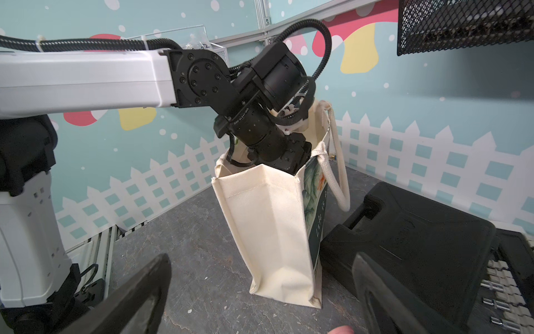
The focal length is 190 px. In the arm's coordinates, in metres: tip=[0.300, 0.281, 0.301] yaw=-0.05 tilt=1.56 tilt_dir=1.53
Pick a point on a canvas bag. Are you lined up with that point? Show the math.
Canvas bag: pixel (273, 203)
Where the gripper would land if lowered straight down: below the image
Gap right in the image ≈ -0.002 m
Gap up in the image ≈ 0.136 m
Image right, in the arm's axes = (cos(yaw), sin(yaw)) = (cos(-0.05), sin(-0.05)) = (0.999, -0.050)
Image up, in the arm's axes = (-sin(yaw), cos(yaw)) = (0.050, 0.999)
Move = gap right × image right + gap up × image up = -0.002 × (0.999, -0.050) + 0.136 × (0.050, 0.999) = (0.005, 0.136) m
New position = tip + move = (0.300, 0.281) + (0.005, 0.136) = (0.305, 0.417) m
Length of the move = √(0.005² + 0.136²) = 0.136 m
Lined up (within 0.02 m)? 0.136 ≥ 0.02, so no
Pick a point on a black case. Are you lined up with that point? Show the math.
Black case: pixel (432, 245)
Where the gripper would land if lowered straight down: below the image
Gap right in the image ≈ 0.236 m
Gap up in the image ≈ 0.153 m
Image right, in the arm's axes = (cos(yaw), sin(yaw)) = (cos(-0.05), sin(-0.05)) = (0.999, -0.050)
Image up, in the arm's axes = (-sin(yaw), cos(yaw)) = (0.050, 0.999)
Move = gap right × image right + gap up × image up = 0.236 × (0.999, -0.050) + 0.153 × (0.050, 0.999) = (0.243, 0.141) m
New position = tip + move = (0.300, 0.281) + (0.243, 0.141) = (0.543, 0.422) m
Length of the move = √(0.243² + 0.141²) = 0.281 m
Lined up (within 0.02 m)? 0.281 ≥ 0.02, so no
